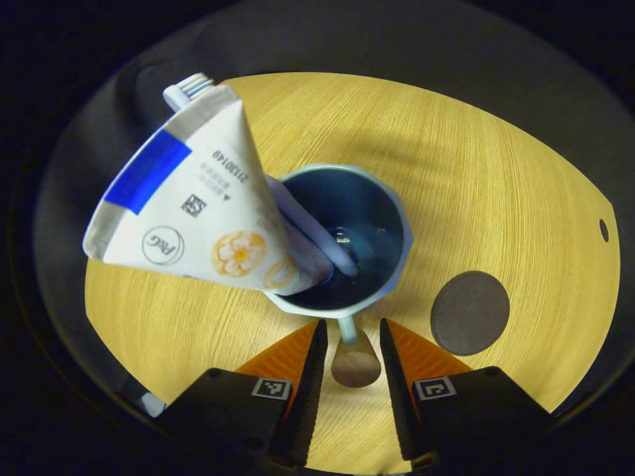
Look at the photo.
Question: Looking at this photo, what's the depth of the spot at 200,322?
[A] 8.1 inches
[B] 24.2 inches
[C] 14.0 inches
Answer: A

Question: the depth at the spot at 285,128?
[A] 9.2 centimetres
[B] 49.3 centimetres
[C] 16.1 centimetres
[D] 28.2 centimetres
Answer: D

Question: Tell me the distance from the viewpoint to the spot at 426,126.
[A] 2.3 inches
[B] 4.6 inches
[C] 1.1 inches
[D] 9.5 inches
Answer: D

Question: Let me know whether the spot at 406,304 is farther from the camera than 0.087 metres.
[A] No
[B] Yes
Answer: B

